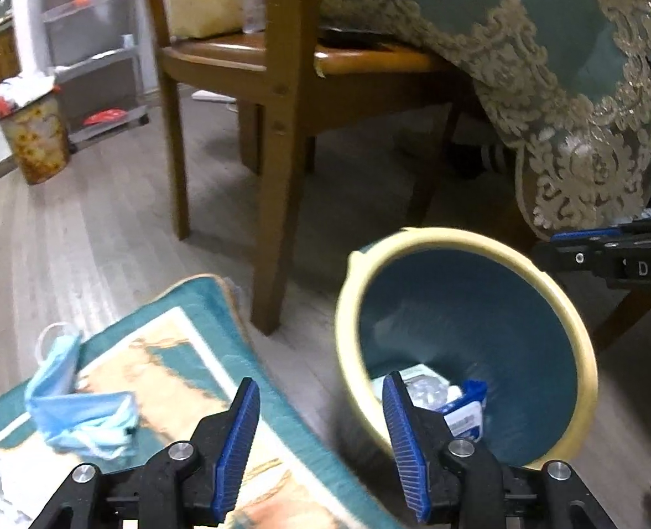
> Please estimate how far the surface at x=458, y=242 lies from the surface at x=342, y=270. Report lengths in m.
0.34 m
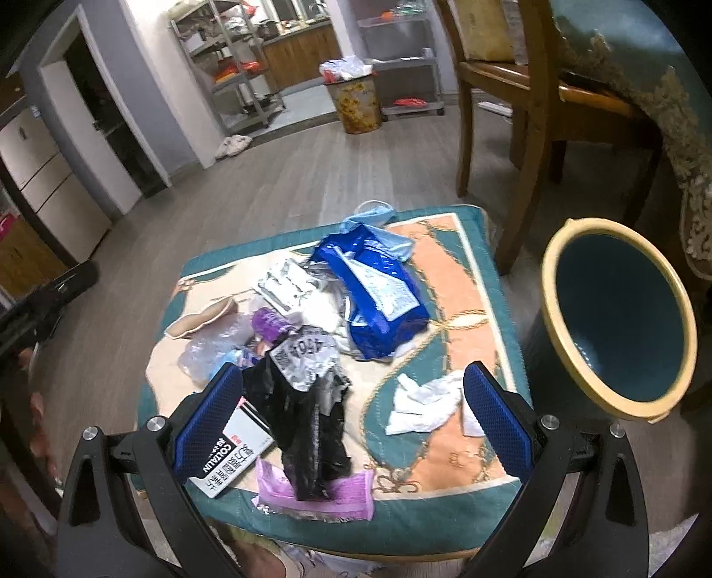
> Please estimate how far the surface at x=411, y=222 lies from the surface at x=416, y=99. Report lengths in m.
1.22 m
